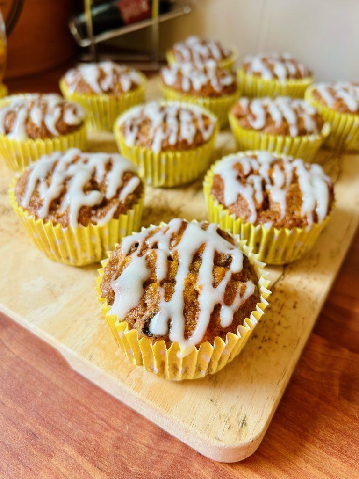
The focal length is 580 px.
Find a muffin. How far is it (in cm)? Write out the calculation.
Location: (182, 297)
Opposite edges: (97, 290), (265, 303)
Span in pixels = sqrt((265 - 97)^2 + (303 - 290)^2) = 169 px
Real span: about 6.9 cm
Depth = focal length * real span / span in pixels = 580 * 6.9 / 169 = 23.7 cm
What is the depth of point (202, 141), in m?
0.35
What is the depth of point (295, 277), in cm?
29.7
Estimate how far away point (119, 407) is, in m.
0.25
